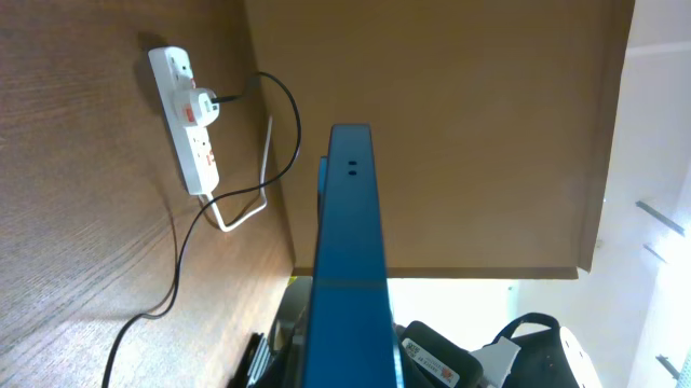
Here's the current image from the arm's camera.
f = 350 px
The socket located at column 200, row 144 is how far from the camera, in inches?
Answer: 20.5
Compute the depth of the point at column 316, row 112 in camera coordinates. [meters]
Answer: 0.862
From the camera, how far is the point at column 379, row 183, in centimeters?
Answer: 90.9
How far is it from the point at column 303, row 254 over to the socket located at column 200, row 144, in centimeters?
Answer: 59.0
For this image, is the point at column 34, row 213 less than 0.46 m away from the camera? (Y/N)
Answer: Y
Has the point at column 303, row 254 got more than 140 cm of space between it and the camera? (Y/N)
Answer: N
